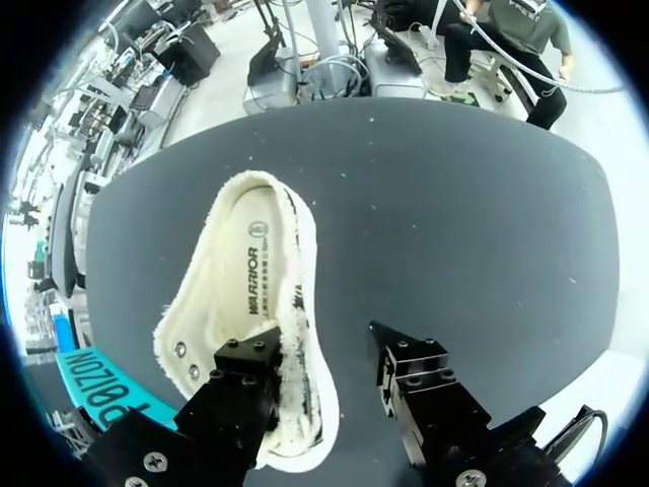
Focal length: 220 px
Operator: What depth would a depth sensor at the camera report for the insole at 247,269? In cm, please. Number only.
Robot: 14.7
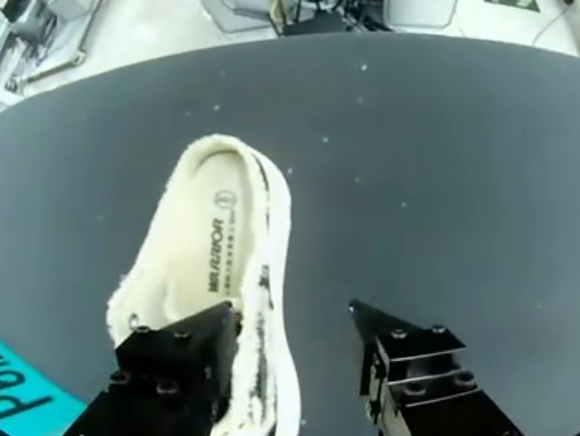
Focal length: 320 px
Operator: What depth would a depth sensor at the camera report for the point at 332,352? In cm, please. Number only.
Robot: 21.6
